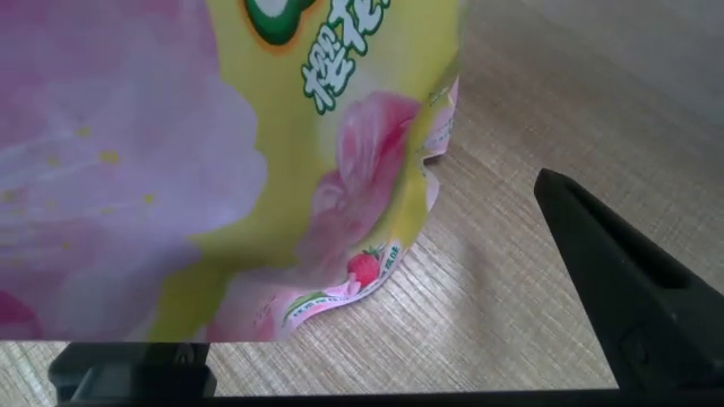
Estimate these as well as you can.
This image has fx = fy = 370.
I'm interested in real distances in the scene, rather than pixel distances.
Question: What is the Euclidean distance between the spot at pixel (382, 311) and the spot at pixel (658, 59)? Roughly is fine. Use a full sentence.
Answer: The actual distance between the spot at pixel (382, 311) and the spot at pixel (658, 59) is close to 9 inches.

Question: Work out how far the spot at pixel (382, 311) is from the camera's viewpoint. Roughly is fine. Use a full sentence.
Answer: The depth of the spot at pixel (382, 311) is 6 inches.

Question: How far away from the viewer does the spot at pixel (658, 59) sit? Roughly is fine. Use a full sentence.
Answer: The spot at pixel (658, 59) is at a depth of 8 inches.

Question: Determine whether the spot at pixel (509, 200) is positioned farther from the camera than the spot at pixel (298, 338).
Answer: yes

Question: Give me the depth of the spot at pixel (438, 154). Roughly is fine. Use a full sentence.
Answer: The depth of the spot at pixel (438, 154) is 7 inches.

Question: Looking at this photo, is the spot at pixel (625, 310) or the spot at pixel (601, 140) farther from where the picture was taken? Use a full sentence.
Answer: Of the spot at pixel (625, 310) and the spot at pixel (601, 140), the camera is farther from the spot at pixel (601, 140).

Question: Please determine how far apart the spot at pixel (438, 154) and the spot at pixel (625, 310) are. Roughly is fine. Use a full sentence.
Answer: The distance of the spot at pixel (438, 154) from the spot at pixel (625, 310) is about 4 inches.

